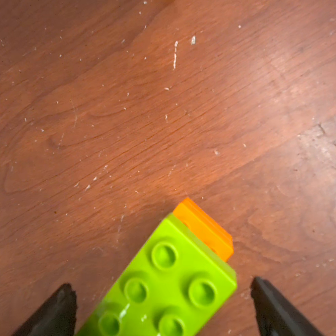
### Find: distance between gripper tips and the green lego block at (164, 295). Answer in cm. Use a full sentence.
Distance from the claw tips to the green lego block at (164, 295) is estimated at 1.8 cm.

